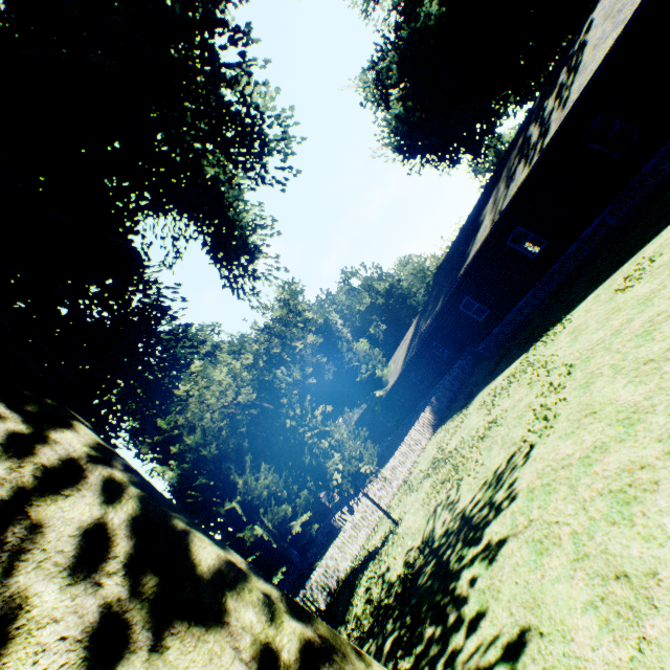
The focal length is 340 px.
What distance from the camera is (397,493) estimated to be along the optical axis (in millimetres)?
18547

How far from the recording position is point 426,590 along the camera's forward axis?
785cm

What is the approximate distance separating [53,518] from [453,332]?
22320 mm

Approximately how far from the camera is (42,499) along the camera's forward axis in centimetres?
272

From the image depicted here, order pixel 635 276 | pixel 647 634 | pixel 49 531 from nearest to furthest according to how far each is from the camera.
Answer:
pixel 49 531 → pixel 647 634 → pixel 635 276

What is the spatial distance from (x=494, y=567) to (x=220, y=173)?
19930 millimetres

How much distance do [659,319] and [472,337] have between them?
50.4ft

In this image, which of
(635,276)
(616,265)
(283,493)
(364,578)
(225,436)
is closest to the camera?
(635,276)

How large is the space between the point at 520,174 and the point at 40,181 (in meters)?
20.6

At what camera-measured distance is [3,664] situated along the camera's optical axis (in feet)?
6.54

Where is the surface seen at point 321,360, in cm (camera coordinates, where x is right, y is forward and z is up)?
(-130, 3322, -254)

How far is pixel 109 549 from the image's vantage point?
102 inches

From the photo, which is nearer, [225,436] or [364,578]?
[364,578]

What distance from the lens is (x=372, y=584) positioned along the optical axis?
11703 mm

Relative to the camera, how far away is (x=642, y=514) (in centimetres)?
396

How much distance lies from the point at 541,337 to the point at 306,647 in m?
14.5

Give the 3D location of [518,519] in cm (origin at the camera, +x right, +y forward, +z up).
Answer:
(341, 621, -343)

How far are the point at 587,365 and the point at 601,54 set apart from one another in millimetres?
10956

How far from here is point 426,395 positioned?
1330 inches

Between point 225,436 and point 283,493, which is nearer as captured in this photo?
point 283,493

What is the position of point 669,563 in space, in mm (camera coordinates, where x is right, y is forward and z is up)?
(3305, 3311, -2260)

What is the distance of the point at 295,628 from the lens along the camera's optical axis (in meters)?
2.64

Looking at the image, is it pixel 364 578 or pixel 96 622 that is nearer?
pixel 96 622
